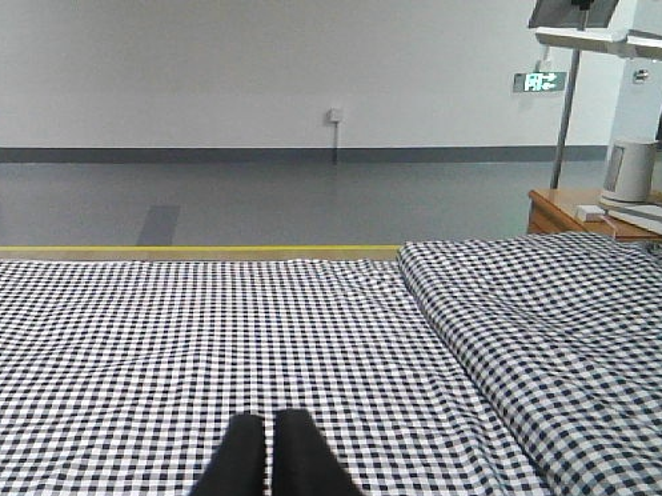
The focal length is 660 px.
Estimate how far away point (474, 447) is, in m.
0.865
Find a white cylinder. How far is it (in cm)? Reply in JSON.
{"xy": [632, 159], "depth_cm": 186.0}
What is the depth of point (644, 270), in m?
1.218
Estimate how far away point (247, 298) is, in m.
1.330
